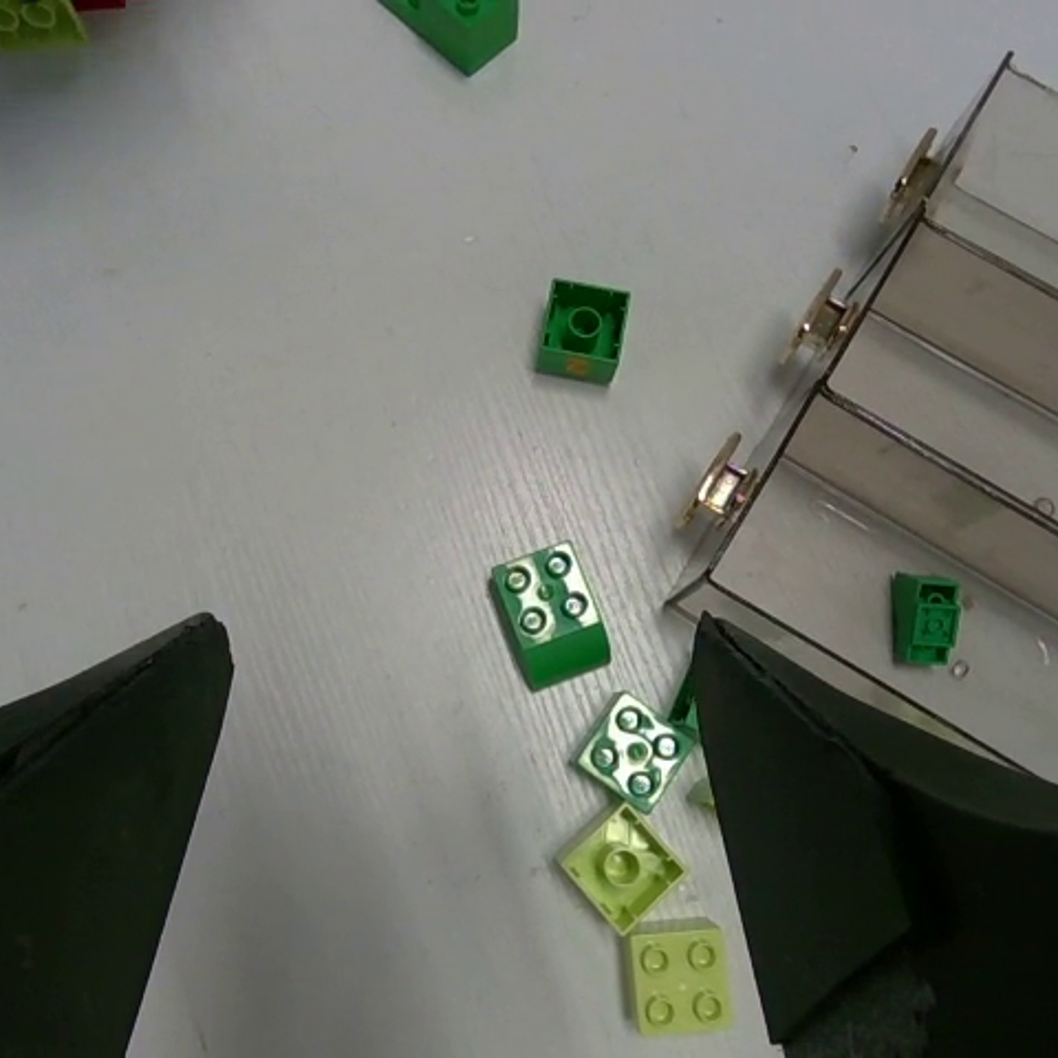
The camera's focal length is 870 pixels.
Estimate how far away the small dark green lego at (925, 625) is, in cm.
32.6
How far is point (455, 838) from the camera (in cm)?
31.5
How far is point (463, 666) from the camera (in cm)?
32.9
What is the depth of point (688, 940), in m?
0.291
